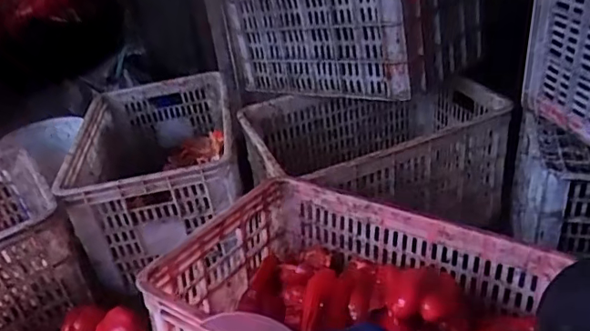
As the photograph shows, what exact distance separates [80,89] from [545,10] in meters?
1.37

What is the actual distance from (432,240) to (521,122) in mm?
438

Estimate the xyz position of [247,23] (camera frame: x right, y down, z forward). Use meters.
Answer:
(-0.118, -0.352, 1.292)

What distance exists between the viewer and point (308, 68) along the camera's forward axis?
1.19m

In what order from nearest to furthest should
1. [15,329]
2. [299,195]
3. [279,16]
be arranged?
[299,195] → [15,329] → [279,16]

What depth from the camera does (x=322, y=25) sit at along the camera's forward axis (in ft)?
3.63

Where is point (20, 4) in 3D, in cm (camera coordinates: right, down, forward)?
(-79.0, -46.5, 150.5)

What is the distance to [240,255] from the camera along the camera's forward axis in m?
0.90

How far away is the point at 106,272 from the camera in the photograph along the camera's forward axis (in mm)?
1137

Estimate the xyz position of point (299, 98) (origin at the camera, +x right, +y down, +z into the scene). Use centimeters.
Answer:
(1.0, -16.2, 126.4)

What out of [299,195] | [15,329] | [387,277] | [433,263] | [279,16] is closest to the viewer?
[387,277]

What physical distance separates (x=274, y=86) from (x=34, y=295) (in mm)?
710

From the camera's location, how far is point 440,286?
28.64 inches

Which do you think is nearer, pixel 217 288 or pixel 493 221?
pixel 217 288

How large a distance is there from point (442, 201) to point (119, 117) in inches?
38.46

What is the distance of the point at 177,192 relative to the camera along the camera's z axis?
105.3cm

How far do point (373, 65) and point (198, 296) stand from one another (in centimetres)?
55.9

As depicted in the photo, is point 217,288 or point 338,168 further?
point 338,168

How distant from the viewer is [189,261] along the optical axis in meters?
0.78

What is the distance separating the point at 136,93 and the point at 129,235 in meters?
0.56

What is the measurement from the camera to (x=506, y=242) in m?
0.74

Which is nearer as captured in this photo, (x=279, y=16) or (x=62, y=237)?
(x=62, y=237)

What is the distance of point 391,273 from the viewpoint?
2.449ft
